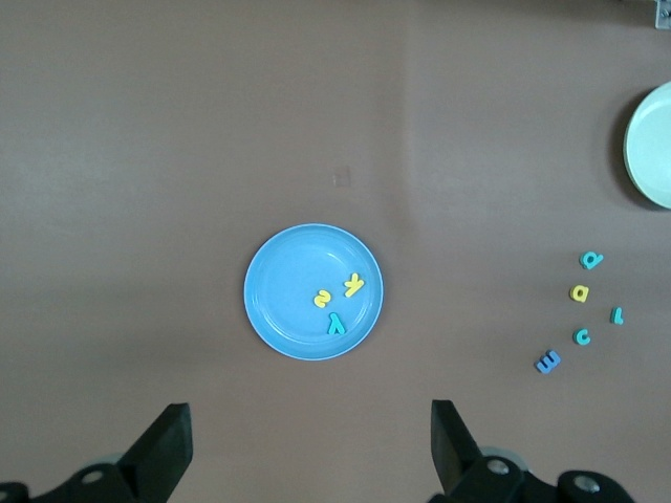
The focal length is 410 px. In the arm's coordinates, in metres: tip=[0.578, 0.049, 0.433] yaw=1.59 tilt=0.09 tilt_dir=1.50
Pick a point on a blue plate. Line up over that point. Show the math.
Blue plate: at (308, 259)
Spot straight below the gripper: (305, 270)
Gap right in the picture ≈ 0.004 m
Gap up in the picture ≈ 0.017 m
Picture right, in the arm's axes = (cos(yaw), sin(yaw)) = (cos(1.59), sin(1.59)) = (-0.019, 1.000)
Picture up, in the arm's axes = (-sin(yaw), cos(yaw)) = (-1.000, -0.019)
Move = gap right · picture right + gap up · picture up = 0.004 · (-0.019, 1.000) + 0.017 · (-1.000, -0.019) = (-0.017, 0.004) m
Target = tip + move = (0.578, 0.049) + (-0.017, 0.004) = (0.561, 0.053) m
Length of the move = √((-0.017)² + 0.004²) = 0.017 m
Lined up to begin with (within 0.02 m)? 0.017 < 0.02, so yes
